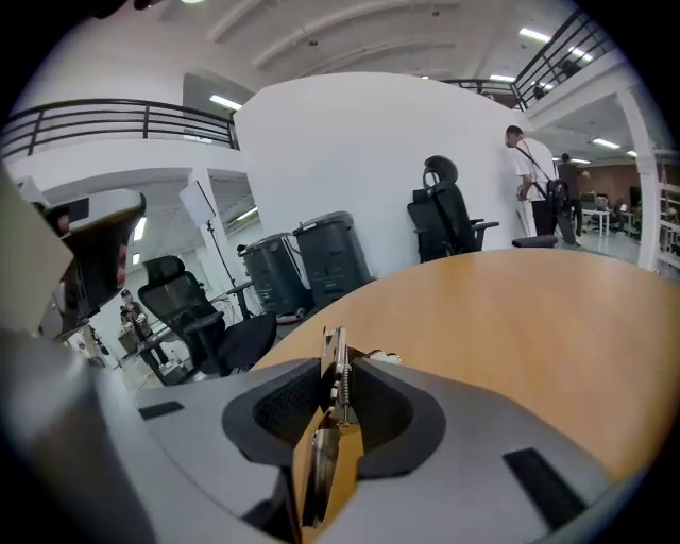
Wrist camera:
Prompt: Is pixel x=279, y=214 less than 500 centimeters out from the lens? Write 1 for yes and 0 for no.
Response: 1

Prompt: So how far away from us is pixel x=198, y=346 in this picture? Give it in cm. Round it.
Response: ~88 centimeters

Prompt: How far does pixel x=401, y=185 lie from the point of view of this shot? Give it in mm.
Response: ~1697 millimeters

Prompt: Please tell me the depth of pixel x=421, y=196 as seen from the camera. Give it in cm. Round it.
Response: ~163 centimeters

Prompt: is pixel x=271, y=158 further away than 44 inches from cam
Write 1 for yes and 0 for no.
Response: 1

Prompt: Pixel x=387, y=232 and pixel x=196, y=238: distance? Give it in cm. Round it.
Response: ~444 centimeters

